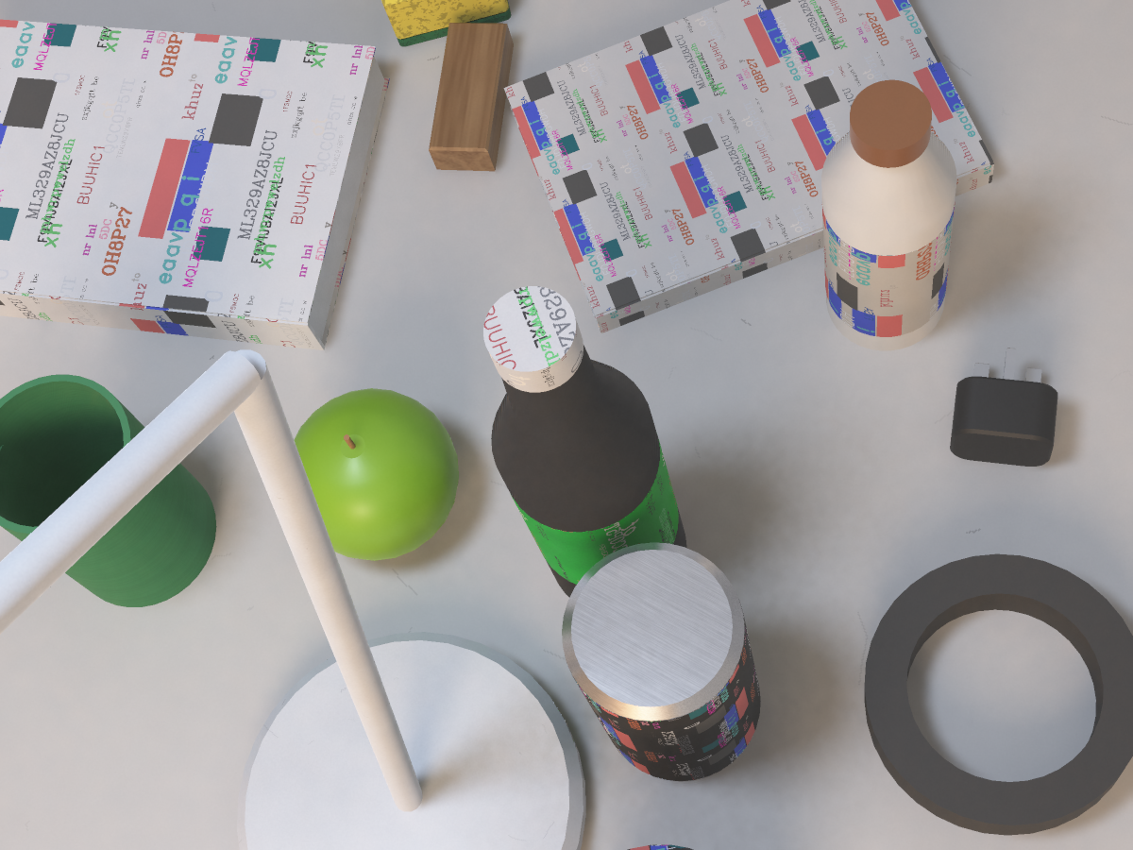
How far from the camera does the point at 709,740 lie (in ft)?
2.271

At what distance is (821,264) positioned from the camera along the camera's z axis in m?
0.829

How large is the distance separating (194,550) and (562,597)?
0.164m

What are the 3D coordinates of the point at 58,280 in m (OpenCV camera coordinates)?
(-0.237, -0.067, 0.852)

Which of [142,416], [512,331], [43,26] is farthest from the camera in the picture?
[43,26]

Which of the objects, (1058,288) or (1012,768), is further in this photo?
(1058,288)

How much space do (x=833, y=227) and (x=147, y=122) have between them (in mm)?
349

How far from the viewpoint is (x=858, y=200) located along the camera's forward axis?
70.1 cm

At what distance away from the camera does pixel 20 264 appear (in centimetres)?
85.8

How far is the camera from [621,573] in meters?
0.661

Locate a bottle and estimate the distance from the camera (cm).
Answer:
[887,219], 70.2 cm

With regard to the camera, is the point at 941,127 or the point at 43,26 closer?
the point at 941,127

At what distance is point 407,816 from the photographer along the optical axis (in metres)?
0.745

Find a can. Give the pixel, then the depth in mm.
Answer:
[664,659], 647 mm

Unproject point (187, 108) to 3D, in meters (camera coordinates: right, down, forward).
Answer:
(-0.182, -0.152, 0.877)

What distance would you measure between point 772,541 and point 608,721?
0.146 metres

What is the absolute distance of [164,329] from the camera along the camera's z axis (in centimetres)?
86.1

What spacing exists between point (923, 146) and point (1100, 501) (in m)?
0.188

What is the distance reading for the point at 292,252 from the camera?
83.8cm
